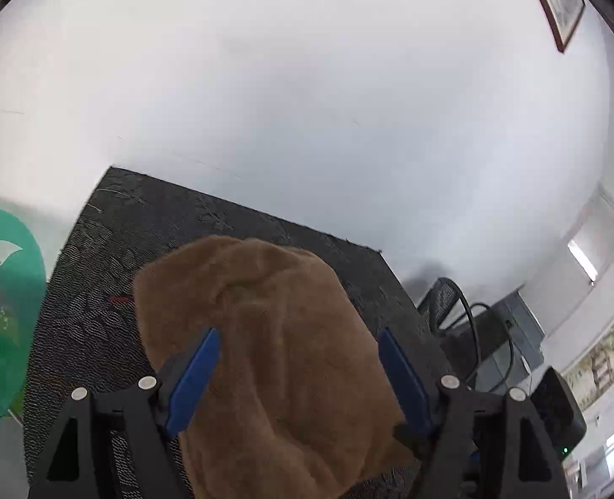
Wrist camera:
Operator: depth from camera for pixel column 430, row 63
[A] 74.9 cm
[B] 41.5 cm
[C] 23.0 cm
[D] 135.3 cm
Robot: [B] 41.5 cm
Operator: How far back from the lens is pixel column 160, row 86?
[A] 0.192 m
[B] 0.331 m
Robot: [B] 0.331 m
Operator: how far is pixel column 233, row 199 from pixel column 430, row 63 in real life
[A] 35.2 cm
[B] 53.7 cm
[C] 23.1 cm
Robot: [B] 53.7 cm
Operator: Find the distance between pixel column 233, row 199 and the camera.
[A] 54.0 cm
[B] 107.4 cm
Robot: [A] 54.0 cm
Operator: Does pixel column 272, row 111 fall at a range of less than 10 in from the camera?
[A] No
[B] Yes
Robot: [A] No
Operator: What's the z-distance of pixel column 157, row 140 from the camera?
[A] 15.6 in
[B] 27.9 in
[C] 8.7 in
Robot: [A] 15.6 in
